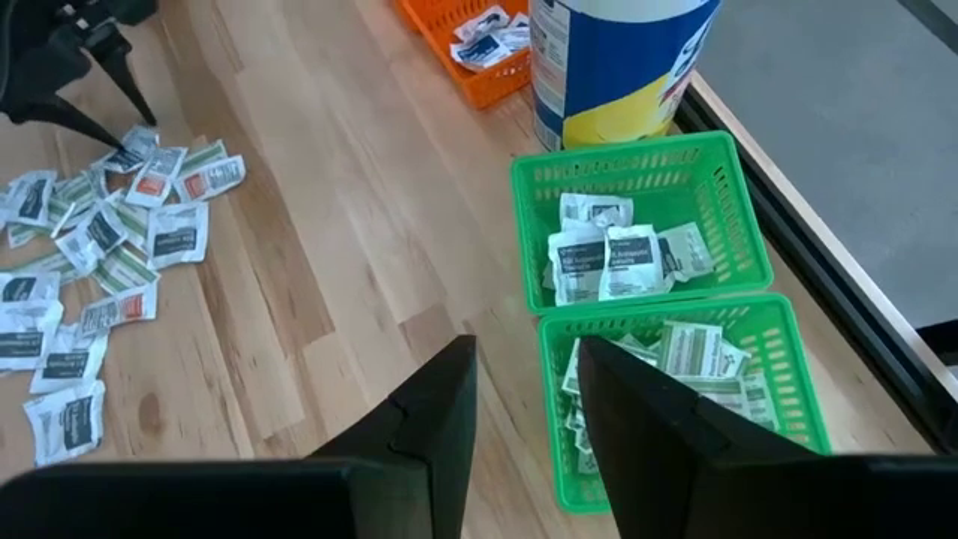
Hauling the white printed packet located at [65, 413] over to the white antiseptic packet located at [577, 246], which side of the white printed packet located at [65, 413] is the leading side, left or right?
Right.

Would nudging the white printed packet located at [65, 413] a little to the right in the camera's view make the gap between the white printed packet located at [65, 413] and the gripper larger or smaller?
Smaller.

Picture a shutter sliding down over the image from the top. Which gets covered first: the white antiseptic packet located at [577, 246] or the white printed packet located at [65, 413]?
The white antiseptic packet.

